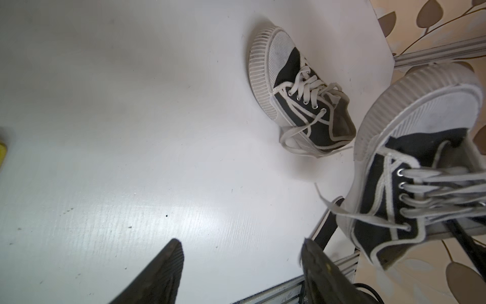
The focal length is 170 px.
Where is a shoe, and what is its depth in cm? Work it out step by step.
Pixel: (419, 184)
Endpoints: (384, 91), (437, 239)
Size in pixels = sqrt((437 - 384)^2 + (239 - 91)^2) = 157 px
True size ≈ 16.3 cm
Depth = focal length * true size / size in pixels = 170 * 16.3 / 157 = 17.6 cm
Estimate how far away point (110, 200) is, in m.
0.17
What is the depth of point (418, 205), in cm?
18.4
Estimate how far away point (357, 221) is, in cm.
22.4
